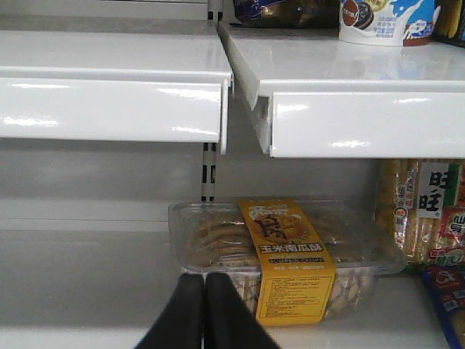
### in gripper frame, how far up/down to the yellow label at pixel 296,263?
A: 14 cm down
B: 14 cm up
A

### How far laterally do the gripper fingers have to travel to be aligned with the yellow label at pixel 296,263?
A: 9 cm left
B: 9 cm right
B

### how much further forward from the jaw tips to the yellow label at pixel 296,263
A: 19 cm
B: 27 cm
B

